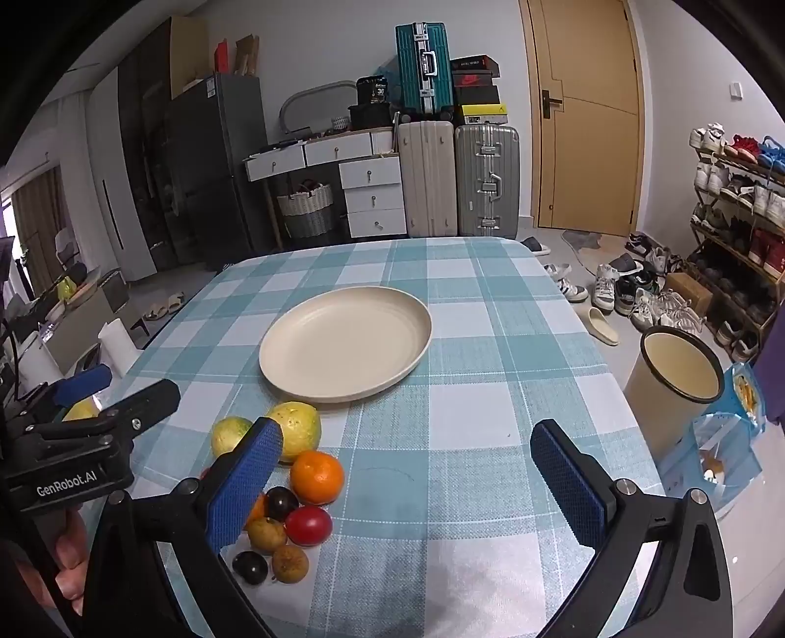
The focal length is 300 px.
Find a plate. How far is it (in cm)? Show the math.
Pixel: (347, 344)
Edges: (259, 362), (431, 326)
Size in the image = √((431 - 259)² + (362 - 326)²) = 176 px
Actual size ≈ 21.0 cm
Distance = focal length · actual size / size in the image = 300 · 21.0 / 176 = 35.8 cm
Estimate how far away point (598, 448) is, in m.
0.227
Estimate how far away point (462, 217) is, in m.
1.753
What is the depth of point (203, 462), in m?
0.254
